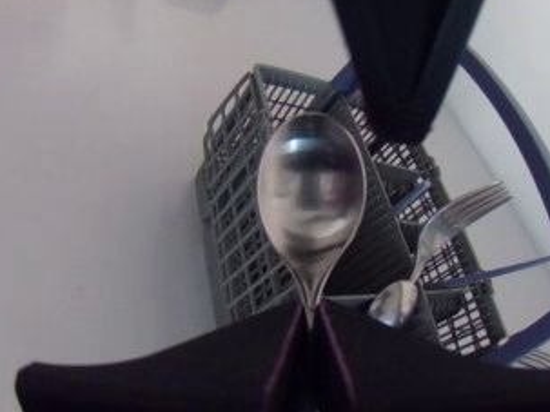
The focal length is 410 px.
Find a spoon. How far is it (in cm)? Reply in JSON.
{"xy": [309, 184], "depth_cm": 9.5}
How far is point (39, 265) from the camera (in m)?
0.218
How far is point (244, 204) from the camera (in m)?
0.247
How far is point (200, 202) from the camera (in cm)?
31.6
